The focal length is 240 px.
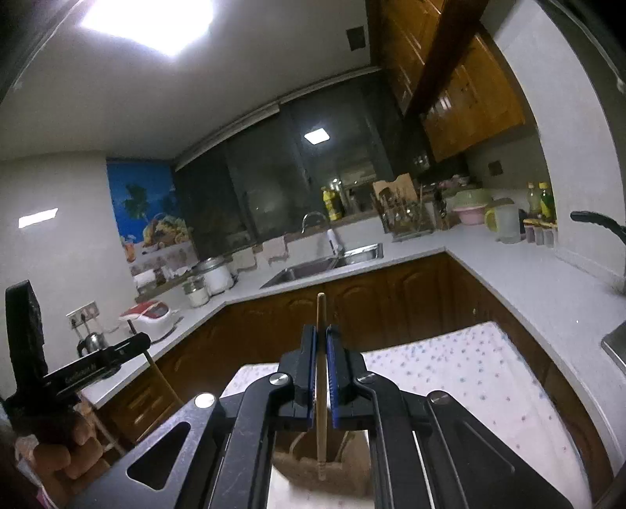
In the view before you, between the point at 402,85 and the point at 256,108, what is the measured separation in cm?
129.5

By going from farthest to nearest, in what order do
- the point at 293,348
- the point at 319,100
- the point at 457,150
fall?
1. the point at 319,100
2. the point at 293,348
3. the point at 457,150

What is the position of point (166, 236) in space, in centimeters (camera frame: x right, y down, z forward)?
(-142.4, -30.6, 193.5)

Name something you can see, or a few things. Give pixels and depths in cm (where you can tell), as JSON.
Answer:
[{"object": "upright wooden chopstick", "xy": [321, 391]}, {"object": "brown holder", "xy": [308, 471], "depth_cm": 24.1}]

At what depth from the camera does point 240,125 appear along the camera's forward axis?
1.871 m

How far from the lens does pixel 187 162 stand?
208.2 centimetres

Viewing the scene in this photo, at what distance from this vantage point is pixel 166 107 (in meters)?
1.217

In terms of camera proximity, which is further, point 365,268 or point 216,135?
point 216,135

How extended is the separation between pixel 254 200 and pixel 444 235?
5.288ft

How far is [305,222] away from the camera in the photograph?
73.64 inches

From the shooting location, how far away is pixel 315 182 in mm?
1910

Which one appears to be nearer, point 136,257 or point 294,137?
point 136,257

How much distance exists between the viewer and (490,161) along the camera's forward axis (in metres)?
1.149

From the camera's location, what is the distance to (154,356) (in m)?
0.921

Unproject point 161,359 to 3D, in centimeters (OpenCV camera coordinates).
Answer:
(-78.6, 45.6, 96.3)

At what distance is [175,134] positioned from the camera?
1631mm

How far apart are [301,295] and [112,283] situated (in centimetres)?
133.3

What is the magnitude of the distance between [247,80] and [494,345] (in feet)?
6.680
